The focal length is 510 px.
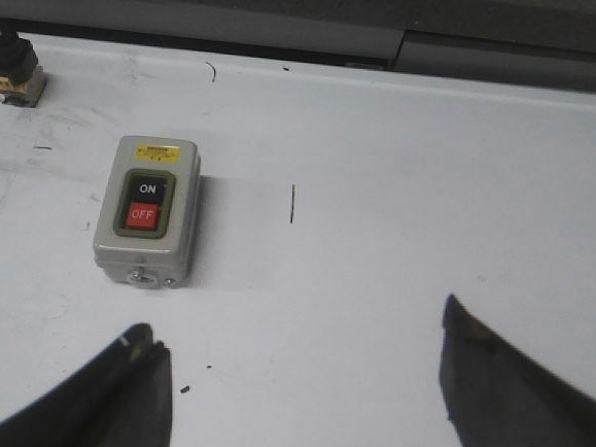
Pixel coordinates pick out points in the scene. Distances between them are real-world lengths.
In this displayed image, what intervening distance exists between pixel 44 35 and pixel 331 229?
1.071ft

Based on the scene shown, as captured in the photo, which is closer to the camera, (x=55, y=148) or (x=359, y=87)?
(x=55, y=148)

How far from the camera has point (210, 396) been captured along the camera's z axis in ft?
1.07

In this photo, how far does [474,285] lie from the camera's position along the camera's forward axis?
15.35 inches

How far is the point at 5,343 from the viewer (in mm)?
330

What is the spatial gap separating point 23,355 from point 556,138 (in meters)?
0.47

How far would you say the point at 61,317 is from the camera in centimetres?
34.2

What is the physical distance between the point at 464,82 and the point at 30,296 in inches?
16.60

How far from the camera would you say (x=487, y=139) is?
468mm

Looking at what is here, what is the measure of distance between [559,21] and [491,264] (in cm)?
21.5

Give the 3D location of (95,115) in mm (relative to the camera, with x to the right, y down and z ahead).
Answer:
(-173, -92, 431)

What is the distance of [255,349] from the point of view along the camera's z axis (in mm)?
345

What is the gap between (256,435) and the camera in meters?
0.32

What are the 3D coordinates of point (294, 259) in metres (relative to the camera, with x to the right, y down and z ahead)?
(-0.002, 0.027, 0.383)

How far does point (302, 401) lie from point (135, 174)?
7.35 inches

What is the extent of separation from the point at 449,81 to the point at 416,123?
6.6 centimetres

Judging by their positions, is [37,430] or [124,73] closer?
[37,430]

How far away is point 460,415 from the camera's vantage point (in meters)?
0.10

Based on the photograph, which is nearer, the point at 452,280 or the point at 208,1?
the point at 452,280

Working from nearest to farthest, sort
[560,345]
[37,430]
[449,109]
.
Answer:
[37,430] → [560,345] → [449,109]

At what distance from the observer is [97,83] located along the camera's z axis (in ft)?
1.48

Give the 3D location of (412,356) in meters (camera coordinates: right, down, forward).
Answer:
(0.079, 0.093, 0.356)

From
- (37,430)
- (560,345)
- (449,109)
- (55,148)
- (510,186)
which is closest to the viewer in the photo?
(37,430)
